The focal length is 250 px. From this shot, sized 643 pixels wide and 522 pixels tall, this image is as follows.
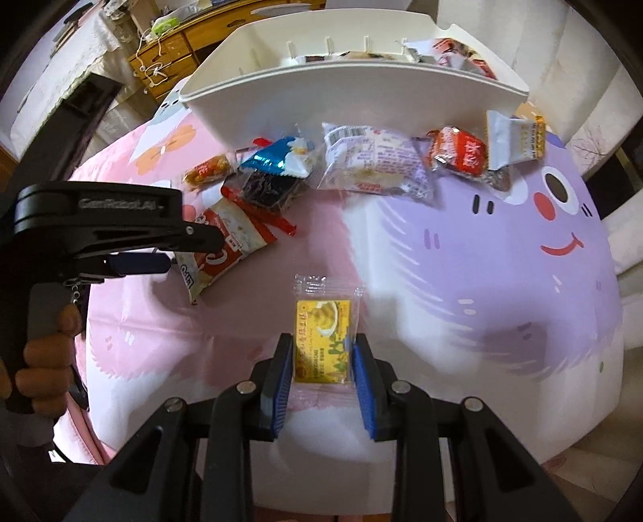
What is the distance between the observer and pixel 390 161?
0.152 m

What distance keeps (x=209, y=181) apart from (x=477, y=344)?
0.882 feet

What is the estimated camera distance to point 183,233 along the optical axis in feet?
0.380

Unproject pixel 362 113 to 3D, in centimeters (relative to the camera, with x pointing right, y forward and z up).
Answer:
(3.4, 17.3, 13.7)

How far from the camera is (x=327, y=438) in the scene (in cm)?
14.2

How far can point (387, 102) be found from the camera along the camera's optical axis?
0.158m

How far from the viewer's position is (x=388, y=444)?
136mm

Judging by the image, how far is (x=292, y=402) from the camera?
0.499 feet

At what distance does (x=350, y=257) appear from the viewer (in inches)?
6.89

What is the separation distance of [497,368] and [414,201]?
0.145m

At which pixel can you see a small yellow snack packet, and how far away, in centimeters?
(322, 341), 11.1 centimeters

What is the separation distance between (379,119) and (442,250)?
0.124 metres

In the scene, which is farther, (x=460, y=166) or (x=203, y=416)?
(x=460, y=166)

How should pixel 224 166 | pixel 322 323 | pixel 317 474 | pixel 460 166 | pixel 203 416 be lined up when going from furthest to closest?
pixel 224 166 → pixel 460 166 → pixel 317 474 → pixel 322 323 → pixel 203 416

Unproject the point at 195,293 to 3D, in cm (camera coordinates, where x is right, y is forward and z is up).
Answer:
(-9.8, 17.2, -1.3)

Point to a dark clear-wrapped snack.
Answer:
[269, 188]

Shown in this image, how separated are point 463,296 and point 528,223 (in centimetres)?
10.9

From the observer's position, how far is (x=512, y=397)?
0.129m

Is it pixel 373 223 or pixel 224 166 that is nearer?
pixel 373 223
